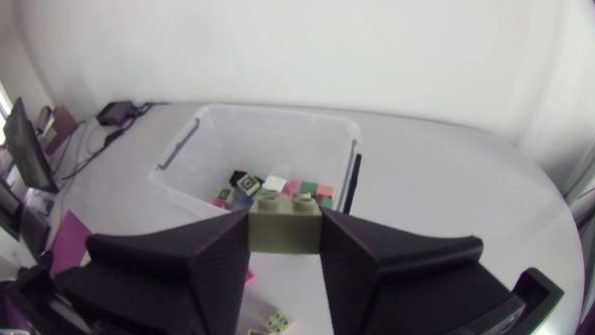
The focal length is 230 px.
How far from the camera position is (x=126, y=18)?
0.478 m

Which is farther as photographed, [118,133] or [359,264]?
[118,133]

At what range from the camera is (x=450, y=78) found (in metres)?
0.438

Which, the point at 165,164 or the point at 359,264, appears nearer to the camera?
the point at 359,264

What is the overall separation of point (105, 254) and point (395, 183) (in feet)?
1.558

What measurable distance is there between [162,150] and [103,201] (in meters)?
0.262

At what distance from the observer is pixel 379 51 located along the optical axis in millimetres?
454

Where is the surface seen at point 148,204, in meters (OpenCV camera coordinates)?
(-0.370, 0.100, 0.472)

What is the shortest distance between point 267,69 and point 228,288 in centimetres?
59.4

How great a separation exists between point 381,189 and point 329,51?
1.114ft

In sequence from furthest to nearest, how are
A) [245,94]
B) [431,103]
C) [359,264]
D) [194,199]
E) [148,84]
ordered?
[148,84]
[245,94]
[431,103]
[194,199]
[359,264]

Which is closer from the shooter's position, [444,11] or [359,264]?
[359,264]

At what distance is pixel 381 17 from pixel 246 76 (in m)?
0.401

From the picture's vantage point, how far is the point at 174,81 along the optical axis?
2.219 ft

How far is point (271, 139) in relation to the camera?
15.06 inches

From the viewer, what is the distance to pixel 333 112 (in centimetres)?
60.6

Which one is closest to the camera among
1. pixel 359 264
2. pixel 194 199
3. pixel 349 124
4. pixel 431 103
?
pixel 359 264

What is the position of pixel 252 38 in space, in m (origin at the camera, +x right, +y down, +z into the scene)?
(-0.112, -0.328, 0.503)

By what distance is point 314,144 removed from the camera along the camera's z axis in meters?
0.357

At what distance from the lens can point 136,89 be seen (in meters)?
0.752

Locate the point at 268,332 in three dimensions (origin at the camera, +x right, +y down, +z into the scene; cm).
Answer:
(-4.3, 26.6, 29.1)

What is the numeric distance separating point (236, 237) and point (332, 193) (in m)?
0.343

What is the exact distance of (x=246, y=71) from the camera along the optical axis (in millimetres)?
590
